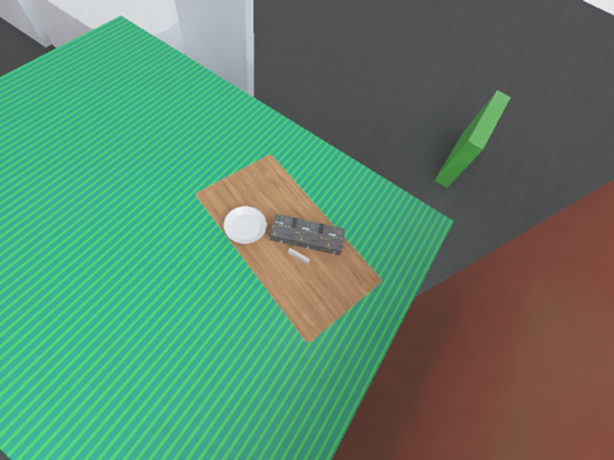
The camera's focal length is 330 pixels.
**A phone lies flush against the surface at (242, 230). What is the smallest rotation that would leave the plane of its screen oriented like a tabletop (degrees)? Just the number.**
0

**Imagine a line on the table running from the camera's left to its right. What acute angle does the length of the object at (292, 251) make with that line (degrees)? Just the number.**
29

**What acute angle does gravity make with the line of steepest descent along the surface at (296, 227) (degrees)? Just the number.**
90

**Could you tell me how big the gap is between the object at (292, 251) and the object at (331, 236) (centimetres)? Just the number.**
1.7

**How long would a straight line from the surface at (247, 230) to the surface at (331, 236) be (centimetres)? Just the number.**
24.2

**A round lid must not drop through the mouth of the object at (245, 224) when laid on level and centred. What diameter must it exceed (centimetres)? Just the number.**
11.5

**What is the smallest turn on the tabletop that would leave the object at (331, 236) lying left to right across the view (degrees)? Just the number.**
10

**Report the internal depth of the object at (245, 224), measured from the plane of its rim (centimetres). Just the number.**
1.5

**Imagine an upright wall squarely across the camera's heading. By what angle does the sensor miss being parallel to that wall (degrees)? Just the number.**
62

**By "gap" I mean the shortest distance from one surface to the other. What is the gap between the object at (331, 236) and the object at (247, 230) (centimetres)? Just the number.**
1.7

